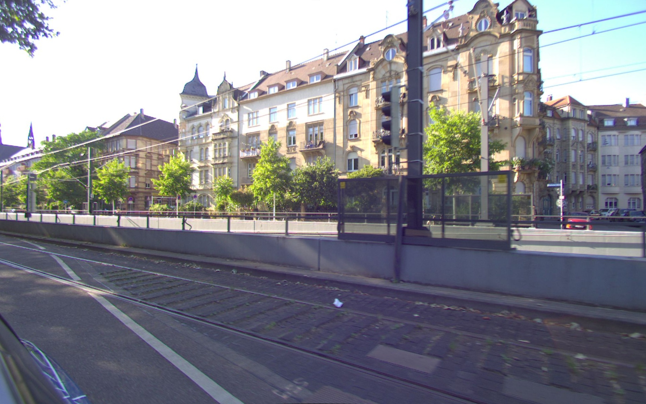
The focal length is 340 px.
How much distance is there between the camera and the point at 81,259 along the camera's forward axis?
10.1m

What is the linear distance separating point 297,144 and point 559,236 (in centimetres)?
3332

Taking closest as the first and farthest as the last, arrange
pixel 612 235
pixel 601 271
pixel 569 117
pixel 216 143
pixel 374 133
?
pixel 601 271 < pixel 612 235 < pixel 374 133 < pixel 216 143 < pixel 569 117

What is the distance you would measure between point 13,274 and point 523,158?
31832 millimetres

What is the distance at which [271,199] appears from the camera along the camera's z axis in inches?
1392

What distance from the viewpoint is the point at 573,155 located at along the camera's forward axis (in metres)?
57.2

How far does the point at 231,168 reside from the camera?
4832 cm

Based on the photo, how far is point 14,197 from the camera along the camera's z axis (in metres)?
77.0

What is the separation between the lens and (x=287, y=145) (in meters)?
43.1

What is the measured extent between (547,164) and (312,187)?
2768 centimetres

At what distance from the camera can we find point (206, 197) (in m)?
51.7

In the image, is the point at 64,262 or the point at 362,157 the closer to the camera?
the point at 64,262

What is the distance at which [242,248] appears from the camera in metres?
8.25

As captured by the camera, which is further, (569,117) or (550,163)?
(569,117)

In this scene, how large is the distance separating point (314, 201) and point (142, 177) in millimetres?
50747

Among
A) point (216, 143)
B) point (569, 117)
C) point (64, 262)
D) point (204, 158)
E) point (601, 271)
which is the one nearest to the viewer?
point (601, 271)

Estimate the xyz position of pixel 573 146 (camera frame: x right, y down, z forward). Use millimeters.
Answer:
(43388, -9002, 56912)

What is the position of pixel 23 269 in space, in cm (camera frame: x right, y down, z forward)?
(-720, 164, 820)

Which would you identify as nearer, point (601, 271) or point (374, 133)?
point (601, 271)

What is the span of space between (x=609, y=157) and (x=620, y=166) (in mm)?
2543

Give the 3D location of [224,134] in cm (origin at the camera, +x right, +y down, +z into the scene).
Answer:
(-1339, -920, 4810)

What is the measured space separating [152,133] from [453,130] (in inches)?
2705

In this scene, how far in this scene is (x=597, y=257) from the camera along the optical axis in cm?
444
